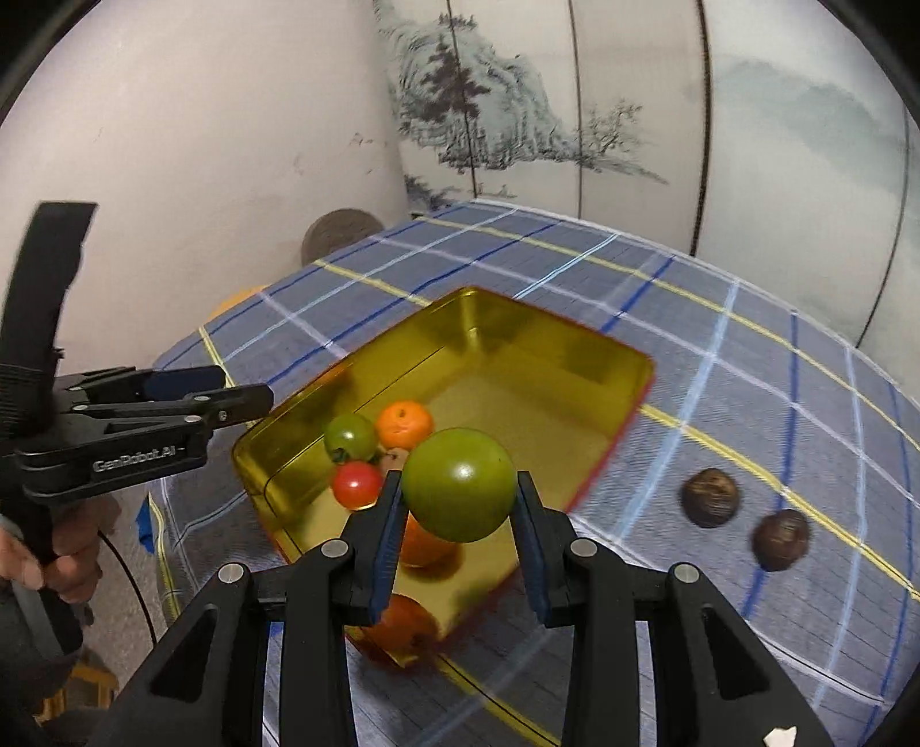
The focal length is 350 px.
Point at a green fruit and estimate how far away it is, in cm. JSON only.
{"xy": [458, 476], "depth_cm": 9.5}
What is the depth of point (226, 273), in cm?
127.8
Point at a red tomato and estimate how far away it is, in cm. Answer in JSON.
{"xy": [356, 486], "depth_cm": 19.3}
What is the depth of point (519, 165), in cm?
109.1
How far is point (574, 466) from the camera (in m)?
0.21
